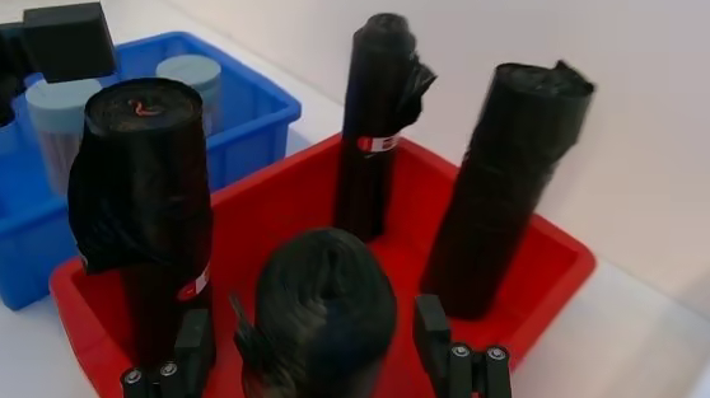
Prompt: distance camera the black cylinder at pixel (533, 115)
Round it.
Response: 23 cm.

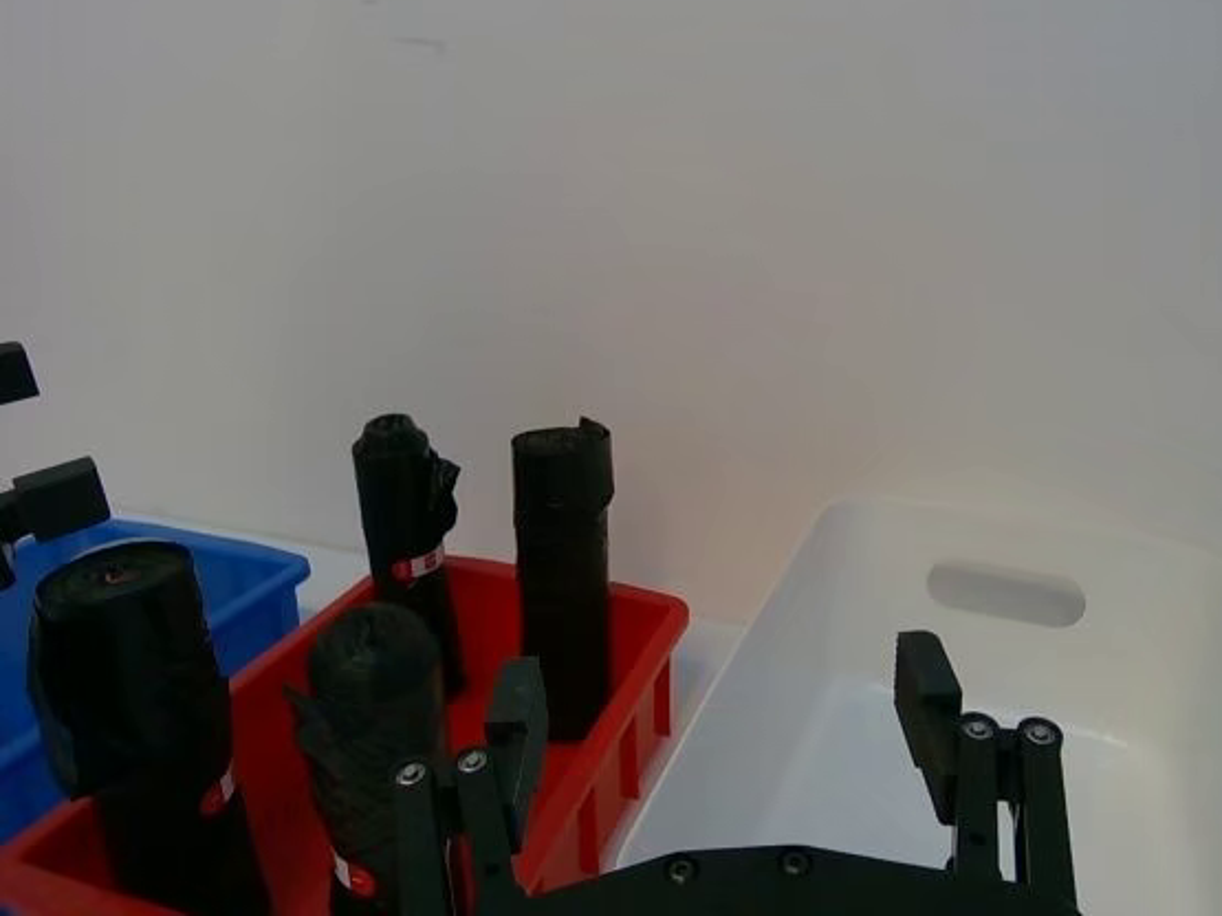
Prompt: distance camera the black cylinder at pixel (564, 487)
Round it.
Response: 40 cm.

